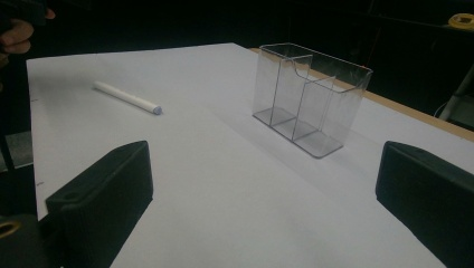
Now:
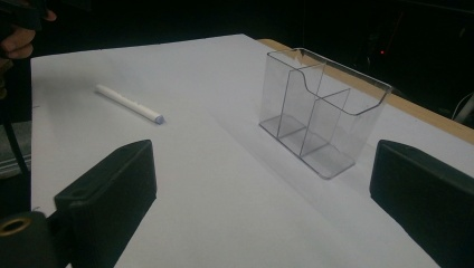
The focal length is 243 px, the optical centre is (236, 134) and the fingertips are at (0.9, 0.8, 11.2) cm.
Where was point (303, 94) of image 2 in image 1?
[293, 80]
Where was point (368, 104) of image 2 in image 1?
[352, 87]
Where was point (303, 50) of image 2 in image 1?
[292, 45]
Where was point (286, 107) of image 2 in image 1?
[276, 100]
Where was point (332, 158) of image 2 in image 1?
[322, 141]
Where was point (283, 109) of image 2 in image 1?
[274, 103]
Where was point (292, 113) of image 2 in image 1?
[282, 106]
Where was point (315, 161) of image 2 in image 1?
[307, 144]
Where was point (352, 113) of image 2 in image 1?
[338, 91]
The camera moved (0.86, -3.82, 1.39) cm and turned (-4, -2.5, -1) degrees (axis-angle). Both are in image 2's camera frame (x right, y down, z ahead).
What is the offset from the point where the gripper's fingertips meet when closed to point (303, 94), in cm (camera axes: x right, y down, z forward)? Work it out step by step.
Match in image 1: (293, 80)
Lens distortion: small
Without the rotation = (293, 80) rotated by (4, 2.5, 1) degrees = (307, 62)
Shift in y = 62 - 94 = -32 px
Pixels from centre = 62 - 134 = -72 px
Depth = (focal length * move down - pixels from centre * move ahead) / shift = (243 * (-3.82) - (-72) * 1.39) / (-32) = (-928.26 - (-100.08)) / (-32) = -828.18 / (-32) = 25.9 cm
Right of the camera = (x - centre x) * depth / focal length = (303 - 236) * 25.9 / 243 = 7.1 cm
Down from the camera = (y - centre y) * depth / focal length = (94 - 134) * 25.9 / 243 = -4.3 cm
From the fingertips = (right, down, depth) - fingertips = (7.1, -4.3, 25.9) - (0.9, 0.8, 11.2) = (6.2, -5.1, 14.7) cm
Between the fingers? no
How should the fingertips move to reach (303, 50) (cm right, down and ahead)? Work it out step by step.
Match in image 1: (292, 45)
Lens distortion: small
Without the rotation = (292, 45) rotated by (4, 2.5, 1) degrees = (307, 25)
Shift in y = 25 - 50 = -25 px
Pixels from centre = 25 - 134 = -109 px
Depth = (focal length * move down - pixels from centre * move ahead) / shift = (243 * (-3.82) - (-109) * 1.39) / (-25) = (-928.26 - (-151.51)) / (-25) = -776.75 / (-25) = 31.1 cm
Right of the camera = (x - centre x) * depth / focal length = (303 - 236) * 31.1 / 243 = 8.6 cm
Down from the camera = (y - centre y) * depth / focal length = (50 - 134) * 31.1 / 243 = -10.8 cm
From the fingertips = (right, down, depth) - fingertips = (8.6, -10.8, 31.1) - (0.9, 0.8, 11.2) = (7.7, -11.6, 19.9) cm
Between the fingers? no
